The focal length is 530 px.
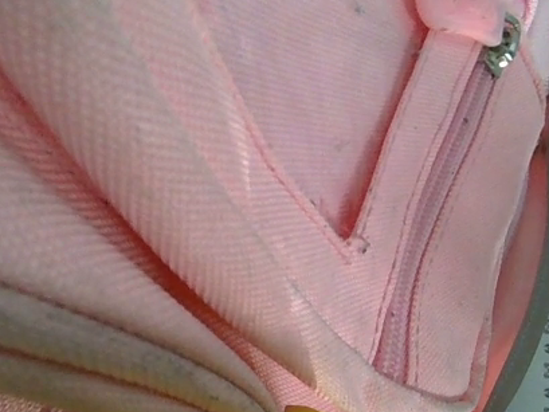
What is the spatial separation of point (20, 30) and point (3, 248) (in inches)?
0.87

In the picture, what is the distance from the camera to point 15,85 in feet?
0.186

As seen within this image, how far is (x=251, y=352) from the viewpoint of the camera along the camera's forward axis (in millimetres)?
82

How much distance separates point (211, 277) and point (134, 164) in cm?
1.9

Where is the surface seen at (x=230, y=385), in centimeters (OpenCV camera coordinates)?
(-0.6, 2.5, 7.1)

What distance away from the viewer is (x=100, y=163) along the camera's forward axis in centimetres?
6.1

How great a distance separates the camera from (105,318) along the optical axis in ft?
0.195

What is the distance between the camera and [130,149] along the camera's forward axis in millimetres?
62

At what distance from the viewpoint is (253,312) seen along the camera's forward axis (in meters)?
0.077

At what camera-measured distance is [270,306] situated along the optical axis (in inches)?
3.14

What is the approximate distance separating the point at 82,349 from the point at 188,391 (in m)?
0.016

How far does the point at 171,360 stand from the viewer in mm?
65

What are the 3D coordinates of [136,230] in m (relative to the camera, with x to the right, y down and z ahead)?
(-0.017, 0.003, 0.066)
